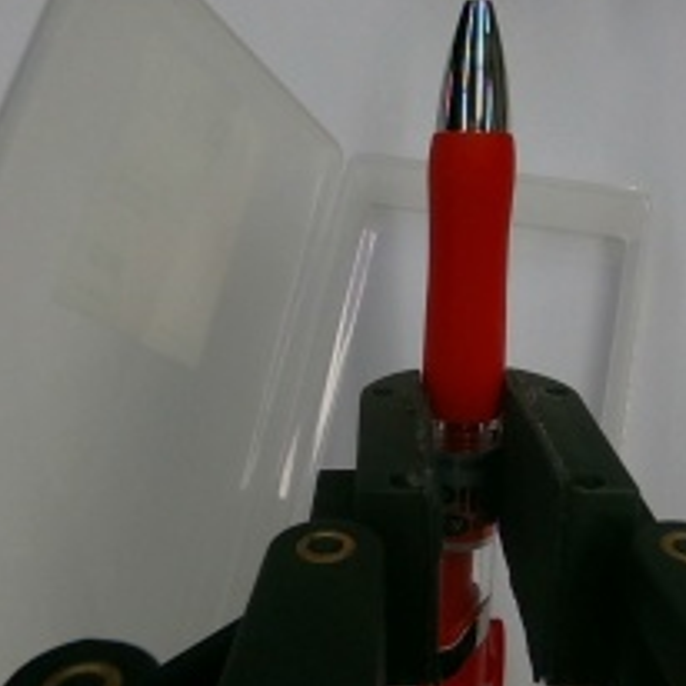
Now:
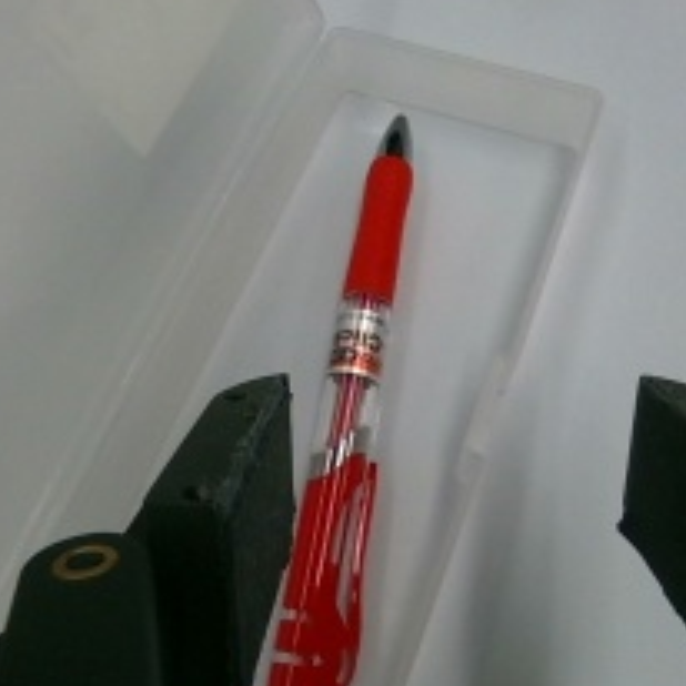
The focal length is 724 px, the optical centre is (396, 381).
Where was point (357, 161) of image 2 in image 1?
[398, 283]
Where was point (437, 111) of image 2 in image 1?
hidden
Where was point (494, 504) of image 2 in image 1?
hidden
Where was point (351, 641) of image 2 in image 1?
out of view
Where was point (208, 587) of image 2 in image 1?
on the gripper
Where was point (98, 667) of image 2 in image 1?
on the gripper
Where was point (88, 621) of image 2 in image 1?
on the gripper
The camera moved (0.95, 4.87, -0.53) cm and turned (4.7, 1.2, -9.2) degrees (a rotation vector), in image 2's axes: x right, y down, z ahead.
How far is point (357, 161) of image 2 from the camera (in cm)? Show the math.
Same point in image 1: (398, 283)
Lens distortion: small
With the camera's turn undone = (398, 283) rotated by (-4.7, -1.2, 9.2) degrees = (394, 343)
Disparity in y = 343 - 161 = 182 px
Pixels from centre = 343 - 381 = -38 px
Depth = (focal length · move down - pixels from centre · move ahead) / disparity = (724 · 4.87 - (-38) · (-0.53)) / 182 = (3525.88 - 20.14) / 182 = 3505.74 / 182 = 19.3 cm
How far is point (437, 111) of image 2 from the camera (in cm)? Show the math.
Same point in image 1: hidden, so can't triangulate
Depth ≈ 19.7 cm
